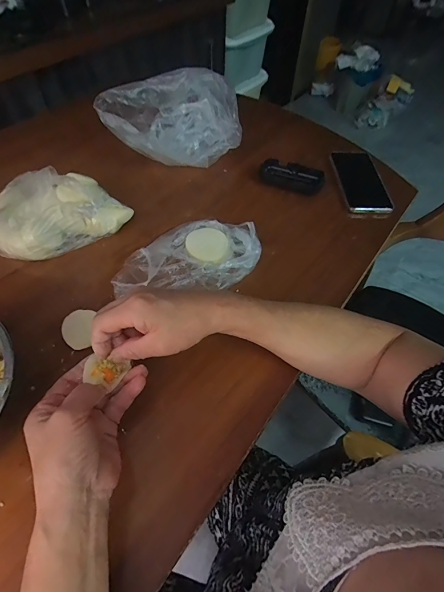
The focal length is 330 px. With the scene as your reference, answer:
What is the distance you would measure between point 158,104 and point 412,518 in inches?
23.96

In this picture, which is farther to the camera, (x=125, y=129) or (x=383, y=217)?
(x=383, y=217)

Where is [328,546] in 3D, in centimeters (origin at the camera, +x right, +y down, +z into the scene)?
(7.3, 17.1, 22.4)

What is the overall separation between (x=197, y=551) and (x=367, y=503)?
2.682ft

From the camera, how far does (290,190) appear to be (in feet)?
1.901

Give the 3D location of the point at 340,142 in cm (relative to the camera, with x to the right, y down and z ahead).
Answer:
(24.9, -32.3, 68.9)

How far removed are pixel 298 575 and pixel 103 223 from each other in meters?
0.453

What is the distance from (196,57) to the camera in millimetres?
1199

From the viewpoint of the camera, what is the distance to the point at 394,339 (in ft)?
1.169

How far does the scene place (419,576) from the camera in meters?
0.177

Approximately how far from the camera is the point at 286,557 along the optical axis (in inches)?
9.72

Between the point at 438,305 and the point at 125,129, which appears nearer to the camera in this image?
the point at 125,129

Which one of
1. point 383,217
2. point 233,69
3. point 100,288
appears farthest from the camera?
point 233,69

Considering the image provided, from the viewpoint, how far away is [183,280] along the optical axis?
433 millimetres

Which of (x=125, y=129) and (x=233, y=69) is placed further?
(x=233, y=69)

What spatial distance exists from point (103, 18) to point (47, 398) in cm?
105.2

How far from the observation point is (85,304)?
41.9 cm

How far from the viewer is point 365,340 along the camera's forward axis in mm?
351

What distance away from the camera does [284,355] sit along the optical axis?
359 millimetres

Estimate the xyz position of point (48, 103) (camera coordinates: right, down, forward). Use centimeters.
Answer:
(-45.4, -50.3, 85.6)

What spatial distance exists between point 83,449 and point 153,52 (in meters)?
1.295

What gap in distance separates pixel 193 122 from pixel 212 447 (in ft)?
1.808

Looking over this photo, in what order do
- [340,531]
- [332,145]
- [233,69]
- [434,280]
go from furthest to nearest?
[434,280], [233,69], [332,145], [340,531]
